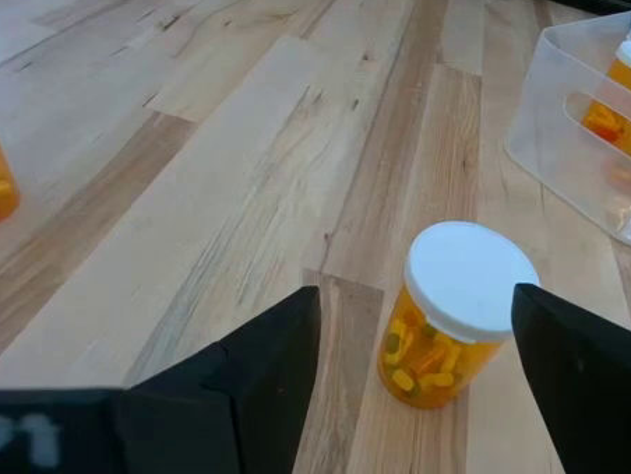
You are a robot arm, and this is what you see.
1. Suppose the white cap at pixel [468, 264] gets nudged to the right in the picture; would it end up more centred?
no
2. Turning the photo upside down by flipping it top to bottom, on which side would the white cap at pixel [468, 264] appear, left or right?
right
